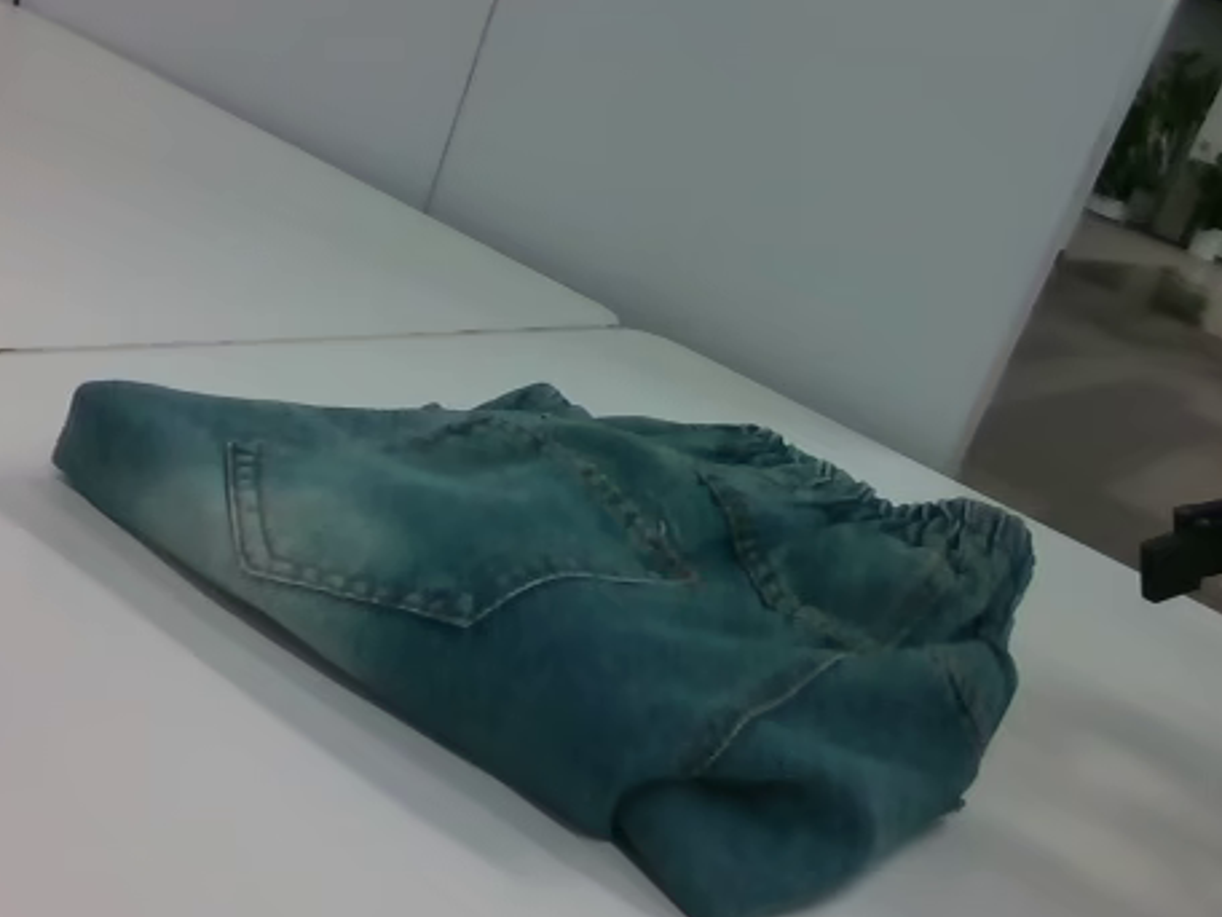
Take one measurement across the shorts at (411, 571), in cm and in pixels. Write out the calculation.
Actual size ≈ 29.4 cm
Edge pixels: (55, 451), (979, 763)
Size in pixels = √((979 - 55)² + (763 - 451)²) = 975 px
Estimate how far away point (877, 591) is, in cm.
53.1
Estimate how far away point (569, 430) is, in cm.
54.7
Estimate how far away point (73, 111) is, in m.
1.00
